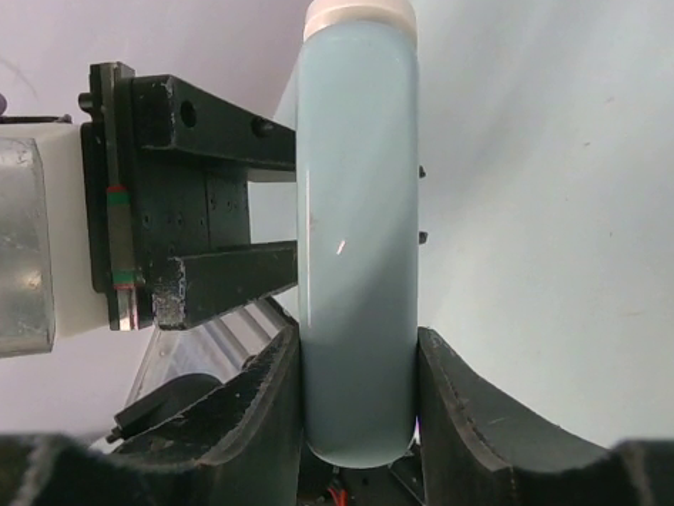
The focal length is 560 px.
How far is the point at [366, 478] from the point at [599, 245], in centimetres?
21.8 centimetres
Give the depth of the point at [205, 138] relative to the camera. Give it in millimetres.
181 millimetres
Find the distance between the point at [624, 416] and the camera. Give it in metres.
0.278 metres
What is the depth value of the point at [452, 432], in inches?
3.4 inches
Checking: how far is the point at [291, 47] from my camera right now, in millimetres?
576 millimetres
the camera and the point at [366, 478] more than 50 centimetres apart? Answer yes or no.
No
